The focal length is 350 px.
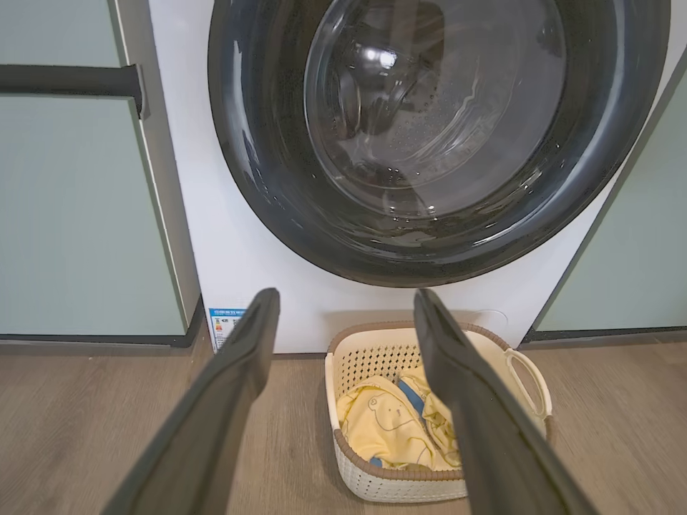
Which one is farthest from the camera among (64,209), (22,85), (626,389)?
(626,389)

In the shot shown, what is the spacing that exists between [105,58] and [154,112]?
6.8 cm

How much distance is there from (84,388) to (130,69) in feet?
1.830

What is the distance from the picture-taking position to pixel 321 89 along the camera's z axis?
0.393m

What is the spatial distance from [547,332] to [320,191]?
0.571 metres

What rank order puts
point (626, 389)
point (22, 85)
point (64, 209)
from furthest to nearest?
1. point (626, 389)
2. point (64, 209)
3. point (22, 85)

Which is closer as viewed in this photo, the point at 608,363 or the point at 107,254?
the point at 107,254

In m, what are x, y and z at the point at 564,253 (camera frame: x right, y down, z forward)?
(0.357, -0.006, 0.556)

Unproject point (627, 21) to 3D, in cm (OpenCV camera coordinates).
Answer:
(28.5, -23.8, 32.5)

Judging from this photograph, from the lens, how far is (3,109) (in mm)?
363

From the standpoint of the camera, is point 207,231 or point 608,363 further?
point 608,363

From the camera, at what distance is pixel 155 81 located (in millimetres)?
377

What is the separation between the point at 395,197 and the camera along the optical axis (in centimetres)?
48.9

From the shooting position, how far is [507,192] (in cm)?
45.5

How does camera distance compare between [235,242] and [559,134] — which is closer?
[559,134]

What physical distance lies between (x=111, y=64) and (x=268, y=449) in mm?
552

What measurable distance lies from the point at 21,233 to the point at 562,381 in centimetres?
93.9

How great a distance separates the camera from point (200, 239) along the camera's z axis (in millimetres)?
489

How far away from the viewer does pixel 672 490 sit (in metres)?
0.535

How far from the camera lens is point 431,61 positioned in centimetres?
39.2

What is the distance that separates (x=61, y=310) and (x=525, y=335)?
2.755 ft

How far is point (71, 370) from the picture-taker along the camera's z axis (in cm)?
64.7

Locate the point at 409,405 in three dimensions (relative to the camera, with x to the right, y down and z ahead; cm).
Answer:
(11.1, 24.7, 59.0)
